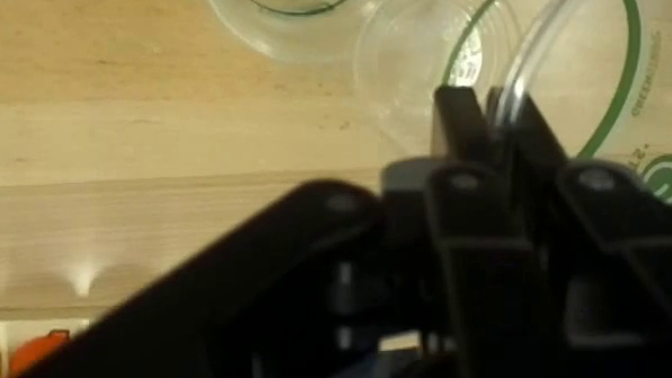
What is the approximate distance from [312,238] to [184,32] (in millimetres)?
319

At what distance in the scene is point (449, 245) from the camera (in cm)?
10.5

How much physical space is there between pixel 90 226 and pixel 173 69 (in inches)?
3.68

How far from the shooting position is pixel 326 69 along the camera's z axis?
1.447ft

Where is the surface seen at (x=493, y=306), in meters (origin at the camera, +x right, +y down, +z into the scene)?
(0.017, 0.013, 0.093)

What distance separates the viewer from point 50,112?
407mm

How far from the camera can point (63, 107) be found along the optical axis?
0.408 meters

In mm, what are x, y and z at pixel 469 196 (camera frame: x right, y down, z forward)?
(19, 1, 120)

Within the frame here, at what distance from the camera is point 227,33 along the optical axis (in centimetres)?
41.8

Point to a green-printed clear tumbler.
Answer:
(669, 59)

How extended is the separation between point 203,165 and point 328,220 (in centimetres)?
33.4

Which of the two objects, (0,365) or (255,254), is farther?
(0,365)

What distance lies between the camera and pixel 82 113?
412mm

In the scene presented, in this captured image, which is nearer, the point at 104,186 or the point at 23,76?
the point at 23,76

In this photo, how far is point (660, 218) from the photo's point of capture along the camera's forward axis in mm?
117

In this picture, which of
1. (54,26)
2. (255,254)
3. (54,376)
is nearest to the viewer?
(54,376)

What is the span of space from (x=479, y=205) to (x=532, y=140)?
0.035 metres

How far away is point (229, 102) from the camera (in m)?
0.432
